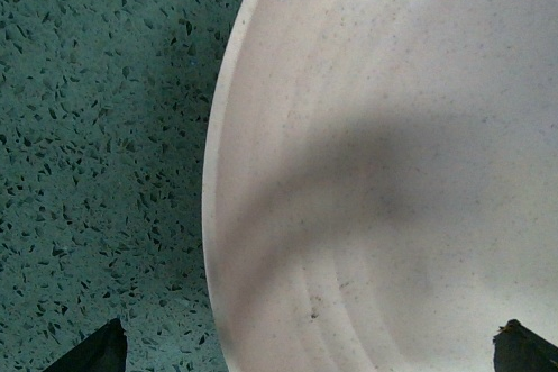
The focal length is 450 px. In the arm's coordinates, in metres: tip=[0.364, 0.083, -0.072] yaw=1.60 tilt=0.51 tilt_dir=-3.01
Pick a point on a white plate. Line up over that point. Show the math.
White plate: at (418, 160)
Spot straight below the gripper: (305, 323)
Offset right in the image ≈ 0.029 m
Offset up in the image ≈ 0.044 m
Image right, in the arm's axes = (cos(yaw), sin(yaw)) = (cos(1.60), sin(1.60)) = (-0.029, 1.000)
Image up, in the arm's axes = (-sin(yaw), cos(yaw)) = (-1.000, -0.029)
Move = offset right · image right + offset up · image up = 0.029 · (-0.029, 1.000) + 0.044 · (-1.000, -0.029) = (-0.045, 0.028) m
New position = tip + move = (0.364, 0.083) + (-0.045, 0.028) = (0.319, 0.111) m
Length of the move = √((-0.045)² + 0.028²) = 0.053 m
Lined up to begin with (within 0.02 m)? 0.053 ≥ 0.02, so no
